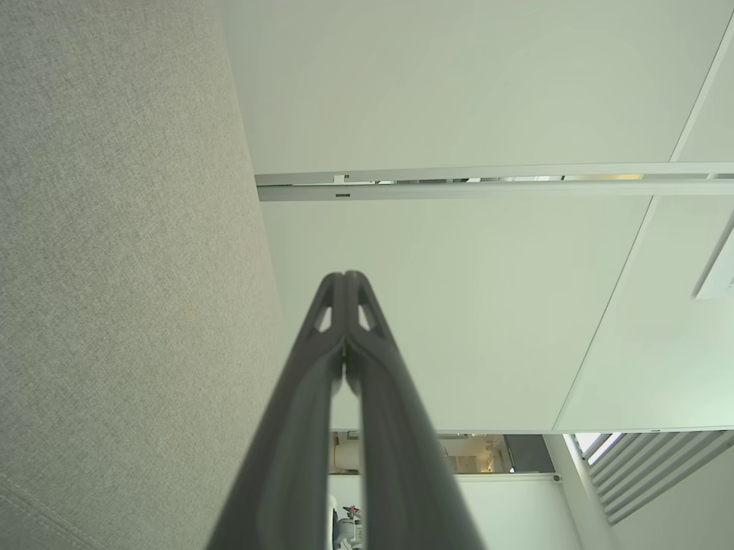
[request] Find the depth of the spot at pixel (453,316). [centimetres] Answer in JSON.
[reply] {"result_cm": 114}
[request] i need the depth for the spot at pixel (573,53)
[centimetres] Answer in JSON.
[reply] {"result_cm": 72}
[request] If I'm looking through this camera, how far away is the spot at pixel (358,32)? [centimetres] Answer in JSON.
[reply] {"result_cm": 69}
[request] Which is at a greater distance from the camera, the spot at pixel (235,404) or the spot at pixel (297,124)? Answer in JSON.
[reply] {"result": "spot at pixel (297,124)"}
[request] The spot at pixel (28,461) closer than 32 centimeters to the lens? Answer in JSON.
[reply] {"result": true}
